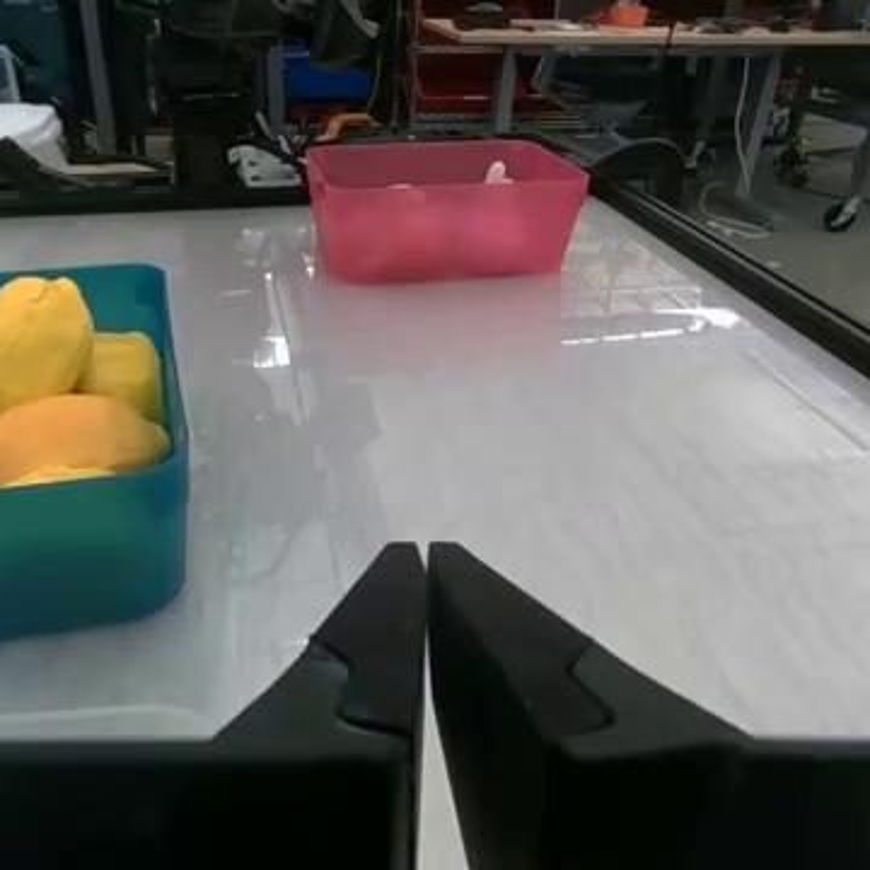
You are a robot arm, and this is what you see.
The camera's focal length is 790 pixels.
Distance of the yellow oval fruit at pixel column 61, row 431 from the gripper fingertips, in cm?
21 centimeters
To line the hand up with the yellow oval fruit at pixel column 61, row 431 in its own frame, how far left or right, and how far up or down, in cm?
left by 12 centimeters; down by 4 centimeters
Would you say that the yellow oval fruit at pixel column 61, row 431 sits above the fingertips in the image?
yes
